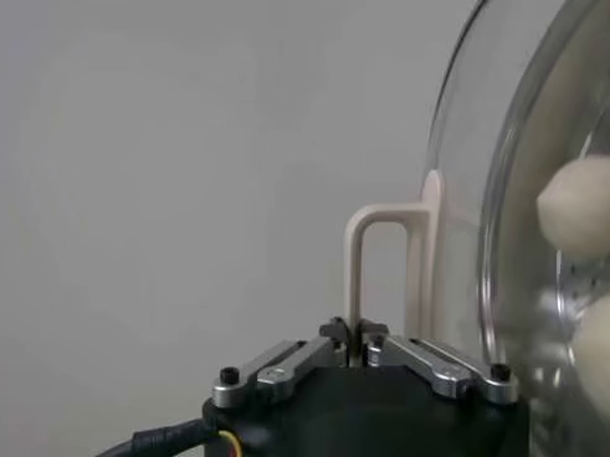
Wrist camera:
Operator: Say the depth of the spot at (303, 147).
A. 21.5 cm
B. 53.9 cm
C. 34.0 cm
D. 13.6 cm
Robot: B
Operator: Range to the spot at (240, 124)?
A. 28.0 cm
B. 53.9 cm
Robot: B
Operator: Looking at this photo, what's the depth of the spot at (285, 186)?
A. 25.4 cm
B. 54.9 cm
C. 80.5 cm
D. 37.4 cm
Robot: B
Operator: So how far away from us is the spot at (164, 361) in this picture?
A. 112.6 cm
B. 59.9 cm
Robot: B
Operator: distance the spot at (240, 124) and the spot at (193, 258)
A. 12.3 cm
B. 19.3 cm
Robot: B
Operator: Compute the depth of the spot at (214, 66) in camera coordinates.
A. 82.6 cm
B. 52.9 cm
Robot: B
